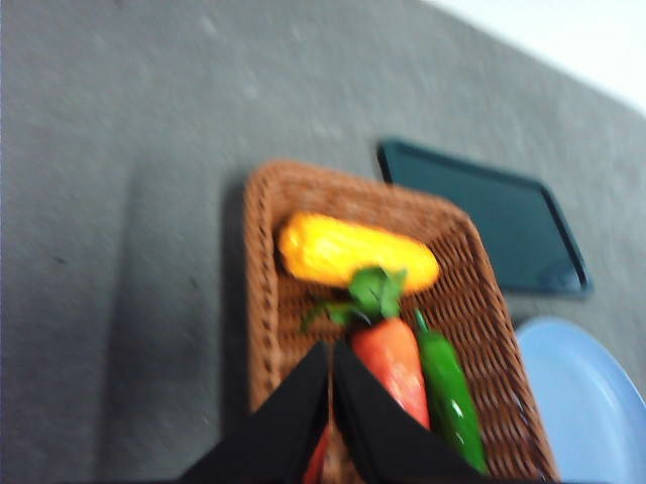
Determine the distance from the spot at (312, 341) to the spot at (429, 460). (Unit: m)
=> 0.239 metres
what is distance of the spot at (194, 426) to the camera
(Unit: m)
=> 0.256 metres
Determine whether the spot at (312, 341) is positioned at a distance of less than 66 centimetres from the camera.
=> yep
